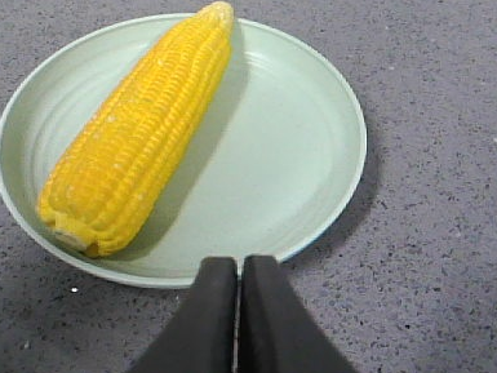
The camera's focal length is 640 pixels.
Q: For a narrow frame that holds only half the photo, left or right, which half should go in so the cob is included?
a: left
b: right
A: a
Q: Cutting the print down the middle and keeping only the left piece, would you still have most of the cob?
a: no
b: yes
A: b
